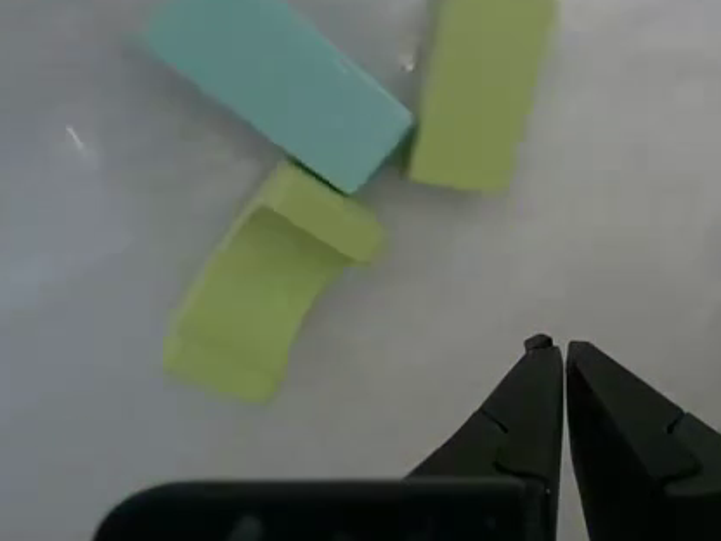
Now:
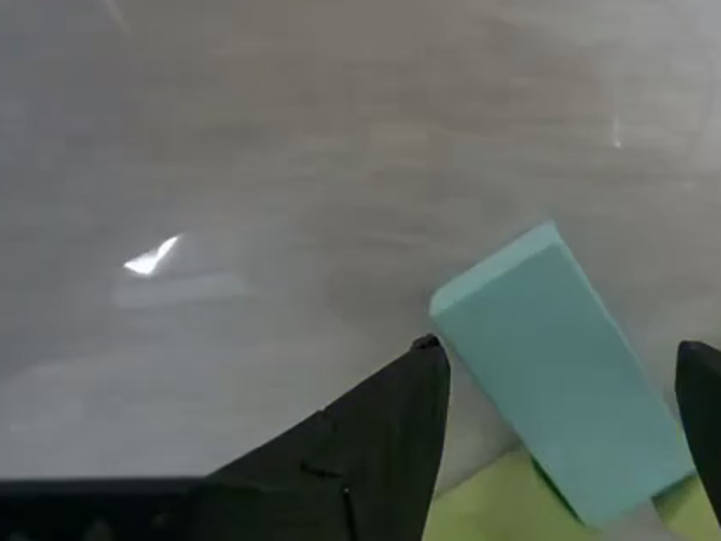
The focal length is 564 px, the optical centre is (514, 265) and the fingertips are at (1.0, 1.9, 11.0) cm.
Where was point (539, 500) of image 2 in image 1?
[312, 189]
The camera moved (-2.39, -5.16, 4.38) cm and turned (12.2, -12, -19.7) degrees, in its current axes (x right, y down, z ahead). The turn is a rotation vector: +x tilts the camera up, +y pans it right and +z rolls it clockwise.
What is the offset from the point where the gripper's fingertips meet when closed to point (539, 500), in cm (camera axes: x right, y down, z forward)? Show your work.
Same point in image 1: (312, 189)
Lens distortion: small
With the camera's turn undone = (312, 189) rotated by (-12.2, 12, 19.7) degrees = (453, 268)
Shift in y = 268 - 500 = -232 px
Pixels from centre = 268 - 265 = 3 px
Depth = (focal length * move down - pixels from centre * move ahead) / shift = (564 * (-5.16) - 3 * 4.38) / (-232) = (-2910.24 - 13.14) / (-232) = -2923.38 / (-232) = 12.6 cm
Right of the camera = (x - centre x) * depth / focal length = (539 - 514) * 12.6 / 564 = 0.6 cm
Down from the camera = (y - centre y) * depth / focal length = (500 - 265) * 12.6 / 564 = 5.2 cm
Offset = (right, down, depth) - fingertips = (0.6, 5.2, 12.6) - (1.0, 1.9, 11.0) = (-0.4, 3.3, 1.6) cm
Would the fingertips close on that exact spot? no
